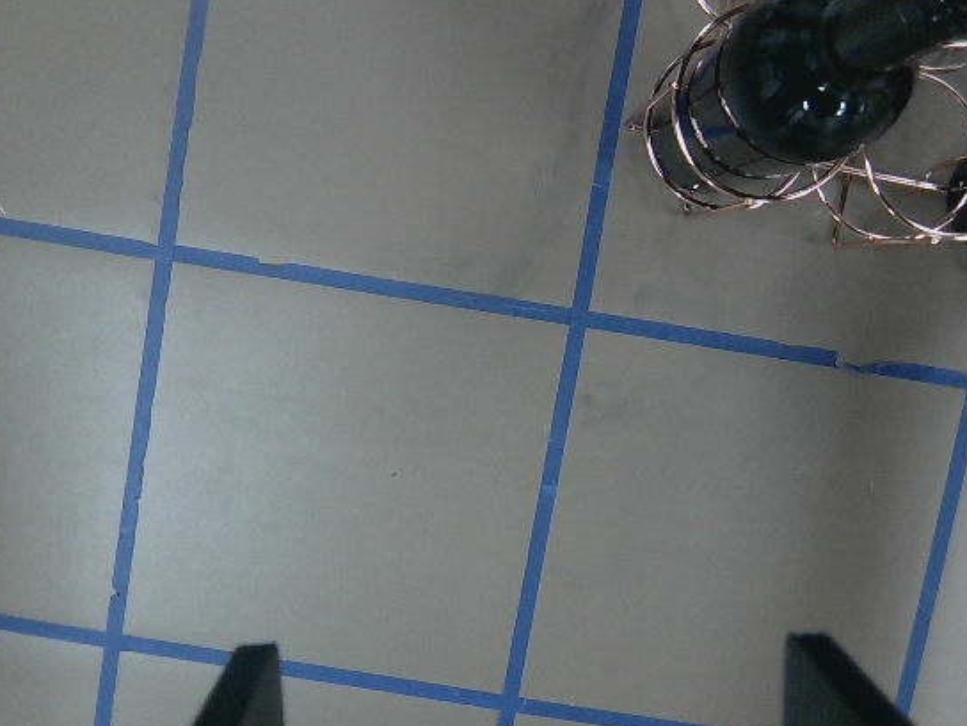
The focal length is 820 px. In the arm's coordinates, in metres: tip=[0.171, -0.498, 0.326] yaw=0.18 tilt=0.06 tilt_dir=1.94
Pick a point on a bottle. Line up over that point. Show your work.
Bottle: pixel (807, 77)
Going straight down, the gripper lands at: (495, 431)
Gap right in the picture ≈ 0.112 m
Gap up in the picture ≈ 0.151 m
Picture right, in the arm's axes = (cos(yaw), sin(yaw)) = (cos(0.18), sin(0.18)) = (0.984, 0.179)
Picture up, in the arm's axes = (-sin(yaw), cos(yaw)) = (-0.179, 0.984)
Move = gap right × picture right + gap up × picture up = 0.112 × (0.984, 0.179) + 0.151 × (-0.179, 0.984) = (0.083, 0.169) m
Goal = tip + move = (0.171, -0.498) + (0.083, 0.169) = (0.254, -0.329) m
Length of the move = √(0.083² + 0.169²) = 0.188 m
Lined up before the move (within 0.02 m)? 0.188 ≥ 0.02, so no
